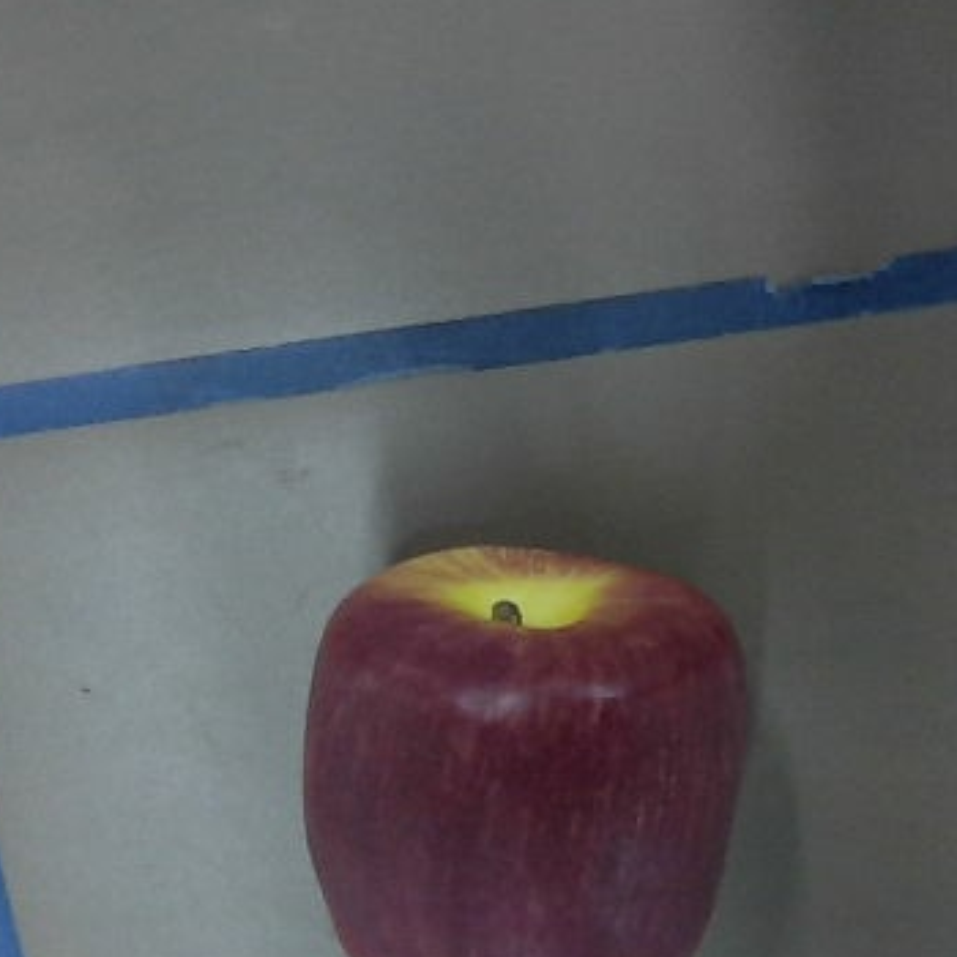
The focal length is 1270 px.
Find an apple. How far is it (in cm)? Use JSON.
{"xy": [523, 761], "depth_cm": 18.3}
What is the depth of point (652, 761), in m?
0.19
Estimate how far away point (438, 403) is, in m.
0.24
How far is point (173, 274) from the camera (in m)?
0.24
